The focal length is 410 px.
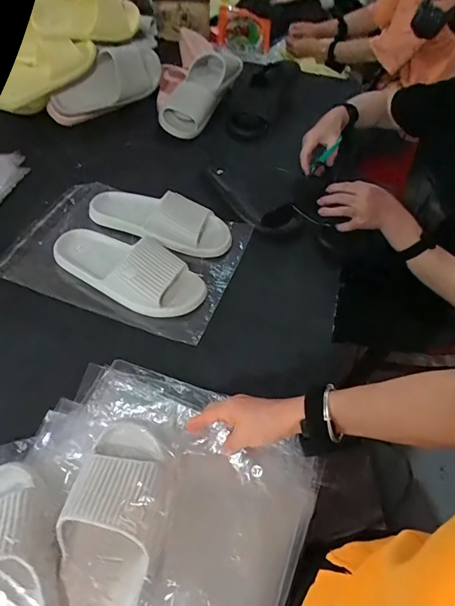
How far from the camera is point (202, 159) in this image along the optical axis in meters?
0.93

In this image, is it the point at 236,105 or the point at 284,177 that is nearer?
the point at 284,177

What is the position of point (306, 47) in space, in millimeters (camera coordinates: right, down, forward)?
(337, -1095, 1758)

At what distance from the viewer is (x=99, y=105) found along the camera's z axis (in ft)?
3.47

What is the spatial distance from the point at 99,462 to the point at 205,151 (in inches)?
28.26

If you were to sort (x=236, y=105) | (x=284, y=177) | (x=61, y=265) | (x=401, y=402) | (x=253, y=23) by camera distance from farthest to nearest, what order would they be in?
(x=253, y=23), (x=236, y=105), (x=284, y=177), (x=61, y=265), (x=401, y=402)

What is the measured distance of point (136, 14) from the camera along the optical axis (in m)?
1.04

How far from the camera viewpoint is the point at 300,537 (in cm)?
45.4

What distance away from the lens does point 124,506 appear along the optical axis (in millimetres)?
424

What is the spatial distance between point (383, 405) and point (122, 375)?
0.34 metres

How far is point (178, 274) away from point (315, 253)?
1.022 feet

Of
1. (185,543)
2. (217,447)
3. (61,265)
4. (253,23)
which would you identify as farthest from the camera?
(253,23)

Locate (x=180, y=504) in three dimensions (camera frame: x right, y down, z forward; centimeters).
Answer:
(-5.1, 21.9, 44.6)

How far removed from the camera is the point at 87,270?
69.6cm

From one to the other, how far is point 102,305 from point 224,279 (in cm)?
21.2

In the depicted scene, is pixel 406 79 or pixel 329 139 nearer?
pixel 329 139

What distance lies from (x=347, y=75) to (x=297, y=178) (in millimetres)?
1190

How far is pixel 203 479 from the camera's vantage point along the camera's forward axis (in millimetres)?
472

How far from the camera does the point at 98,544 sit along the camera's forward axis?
1.390 feet

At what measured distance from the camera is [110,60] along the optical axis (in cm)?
99.2

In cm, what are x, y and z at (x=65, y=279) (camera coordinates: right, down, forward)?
(-28.2, -4.1, 71.3)

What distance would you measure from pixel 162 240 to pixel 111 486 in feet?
1.48

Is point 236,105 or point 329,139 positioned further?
point 236,105
